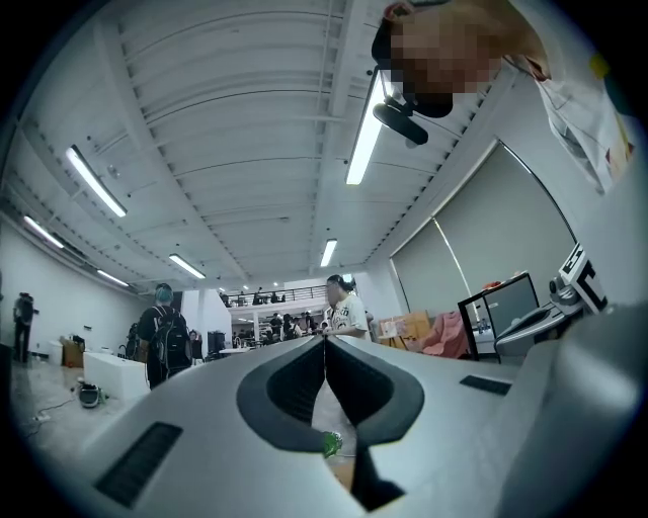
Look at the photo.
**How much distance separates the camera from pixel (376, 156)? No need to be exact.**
It's 1.6m away.

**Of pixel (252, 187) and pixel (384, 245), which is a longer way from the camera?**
Pixel (384, 245) is further.

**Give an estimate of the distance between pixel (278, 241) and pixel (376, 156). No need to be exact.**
Somewhere around 2.3m.

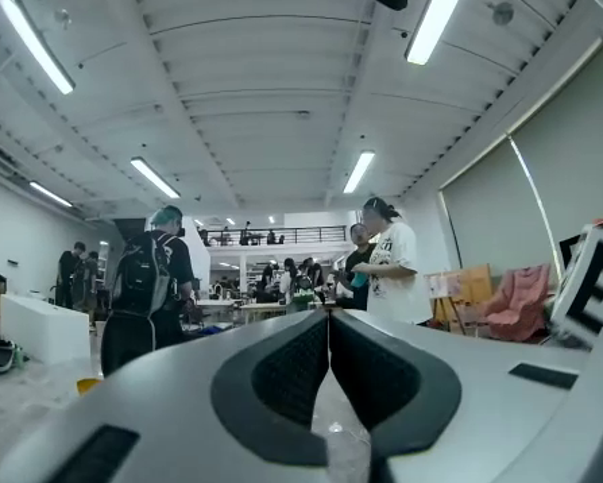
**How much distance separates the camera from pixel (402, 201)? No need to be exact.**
It's 4.2m away.

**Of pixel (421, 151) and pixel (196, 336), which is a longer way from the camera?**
Pixel (421, 151) is further.

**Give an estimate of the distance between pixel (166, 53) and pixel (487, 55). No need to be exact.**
Somewhere around 3.0m.

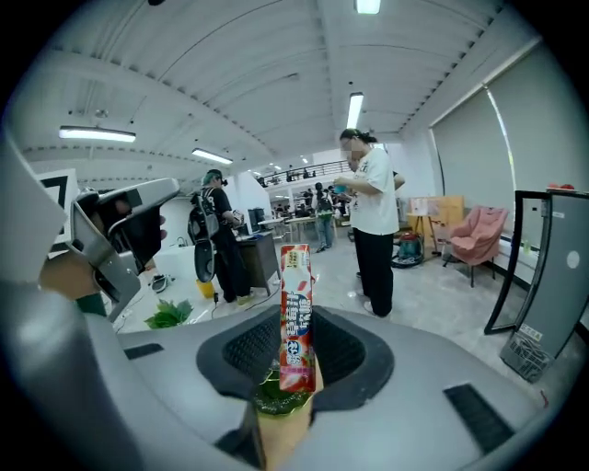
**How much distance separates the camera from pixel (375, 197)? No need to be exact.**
It's 0.9m away.

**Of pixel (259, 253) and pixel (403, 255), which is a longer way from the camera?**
Pixel (403, 255) is further.

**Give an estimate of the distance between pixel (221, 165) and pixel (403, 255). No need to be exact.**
Somewhere around 5.1m.

